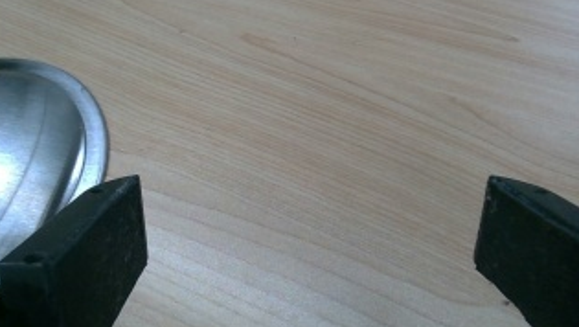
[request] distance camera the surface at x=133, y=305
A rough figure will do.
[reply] 0.15 m.
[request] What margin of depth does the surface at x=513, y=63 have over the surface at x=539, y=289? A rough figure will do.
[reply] 0.14 m.
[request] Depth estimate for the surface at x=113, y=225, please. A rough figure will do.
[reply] 0.08 m.
